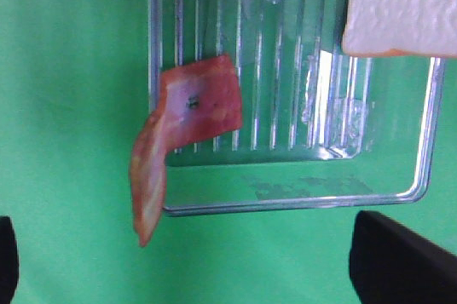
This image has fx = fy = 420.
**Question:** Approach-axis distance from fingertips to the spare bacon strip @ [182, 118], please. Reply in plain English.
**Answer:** The approach depth from the fingertips to the spare bacon strip @ [182, 118] is about 11.5 cm.

